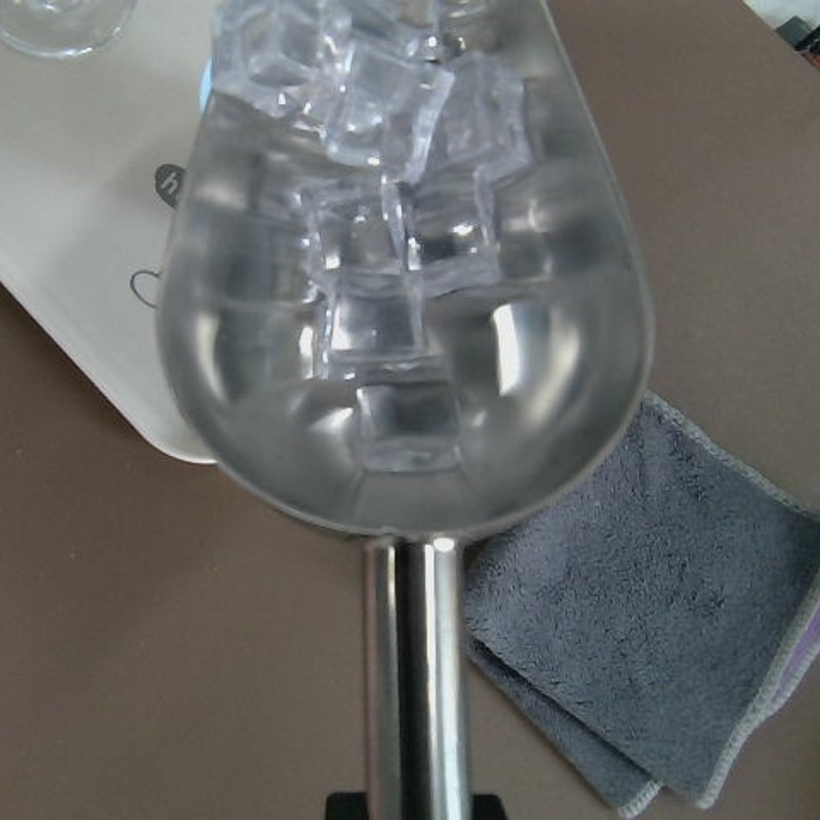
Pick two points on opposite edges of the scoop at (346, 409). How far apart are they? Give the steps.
Actual size ≈ 9.0 cm
Edge pixels: (180, 409), (636, 409)
Size in pixels = 636 - 180 = 456 px
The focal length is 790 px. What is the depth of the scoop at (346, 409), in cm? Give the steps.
Depth = focal length · actual size / size in pixels = 790 · 9.0 / 456 = 15.6 cm
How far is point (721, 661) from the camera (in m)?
0.304
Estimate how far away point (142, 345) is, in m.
0.321
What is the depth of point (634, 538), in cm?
31.3
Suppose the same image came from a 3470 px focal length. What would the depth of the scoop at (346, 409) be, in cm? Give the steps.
Depth = focal length · actual size / size in pixels = 3470 · 9.0 / 456 = 68.5 cm
